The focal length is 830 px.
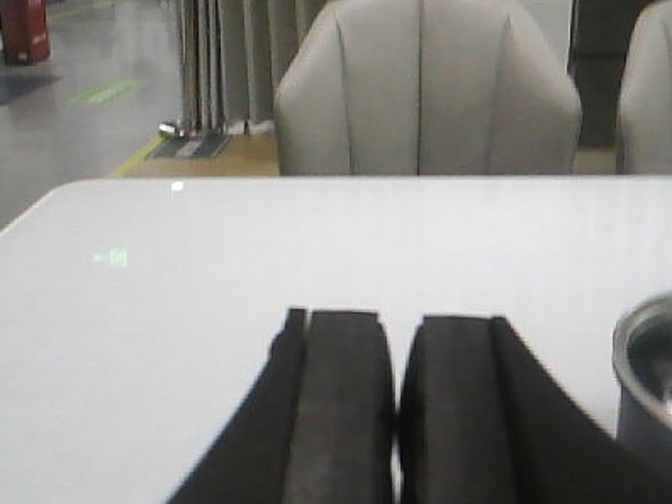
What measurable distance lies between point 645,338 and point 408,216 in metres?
0.408

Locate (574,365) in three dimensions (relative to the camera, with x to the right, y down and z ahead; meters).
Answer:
(0.152, 0.073, 0.532)

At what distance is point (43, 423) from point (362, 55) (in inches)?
35.56

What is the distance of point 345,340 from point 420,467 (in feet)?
0.075

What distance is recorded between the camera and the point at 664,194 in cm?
83.0

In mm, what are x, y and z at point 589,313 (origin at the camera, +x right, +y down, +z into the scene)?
(184, 45, 598)

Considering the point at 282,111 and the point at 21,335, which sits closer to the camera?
the point at 21,335

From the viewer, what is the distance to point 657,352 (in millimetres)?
387

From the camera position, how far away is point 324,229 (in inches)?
29.87

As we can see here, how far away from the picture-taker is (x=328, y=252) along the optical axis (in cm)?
71.1

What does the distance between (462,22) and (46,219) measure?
0.763m

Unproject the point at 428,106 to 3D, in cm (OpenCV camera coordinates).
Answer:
(14.7, -23.3, 131.2)

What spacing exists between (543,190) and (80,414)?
0.524 meters

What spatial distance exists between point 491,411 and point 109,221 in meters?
0.707

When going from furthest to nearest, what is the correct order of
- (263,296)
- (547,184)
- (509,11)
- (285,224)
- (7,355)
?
(509,11)
(547,184)
(285,224)
(263,296)
(7,355)

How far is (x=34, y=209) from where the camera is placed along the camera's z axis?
31.19 inches

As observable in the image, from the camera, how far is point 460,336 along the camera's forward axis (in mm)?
107

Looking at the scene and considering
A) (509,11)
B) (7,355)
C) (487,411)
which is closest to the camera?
(487,411)

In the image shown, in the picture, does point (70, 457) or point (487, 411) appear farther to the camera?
point (70, 457)

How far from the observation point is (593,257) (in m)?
0.690

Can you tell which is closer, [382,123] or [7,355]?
[7,355]

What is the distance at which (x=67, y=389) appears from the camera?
20.64 inches

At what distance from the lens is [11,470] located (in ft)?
1.501
